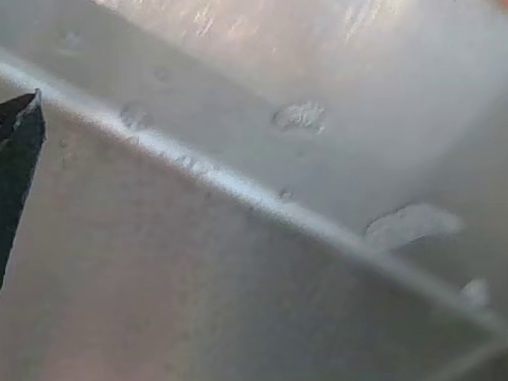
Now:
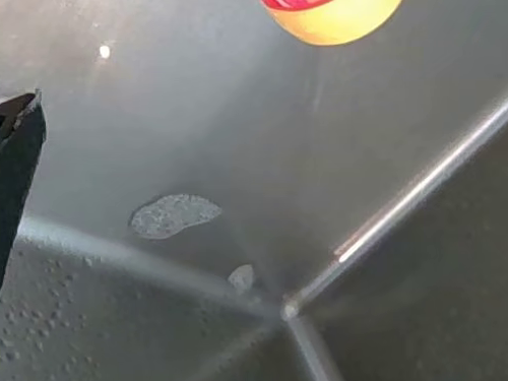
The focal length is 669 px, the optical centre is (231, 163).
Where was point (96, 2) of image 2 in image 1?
[372, 30]
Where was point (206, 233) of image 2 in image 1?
[445, 243]
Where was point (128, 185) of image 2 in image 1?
[380, 191]
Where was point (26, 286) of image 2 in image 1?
[293, 266]
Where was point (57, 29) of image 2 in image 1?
[338, 52]
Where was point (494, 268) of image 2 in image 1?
out of view
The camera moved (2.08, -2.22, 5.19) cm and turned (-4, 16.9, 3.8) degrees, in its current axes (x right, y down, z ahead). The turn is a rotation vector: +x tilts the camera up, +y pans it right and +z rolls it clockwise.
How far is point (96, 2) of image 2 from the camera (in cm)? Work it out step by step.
Match in image 1: (372, 30)
Lens distortion: small
Without the rotation = (372, 30) rotated by (4, -16.9, -3.8) degrees = (163, -20)
Parallax in x = 163 - 96 = 67 px
Pixels from centre = 163 - 231 = -68 px
Depth = (focal length * move right - pixels from centre * move ahead) / parallax = (669 * 2.08 - (-68) * 5.19) / 67 = (1391.52 - (-352.92)) / 67 = 1744.44 / 67 = 26.0 cm
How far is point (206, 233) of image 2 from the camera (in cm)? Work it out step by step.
Match in image 1: (445, 243)
Lens distortion: small
Without the rotation = (445, 243) rotated by (4, -16.9, -3.8) degrees = (243, 186)
Parallax in y = 186 - 233 = -47 px
Pixels from centre = 186 - 163 = 23 px
Depth = (focal length * move down - pixels from centre * move ahead) / parallax = (669 * (-2.22) - 23 * 5.19) / (-47) = (-1485.18 - 119.37) / (-47) = -1604.55 / (-47) = 34.1 cm
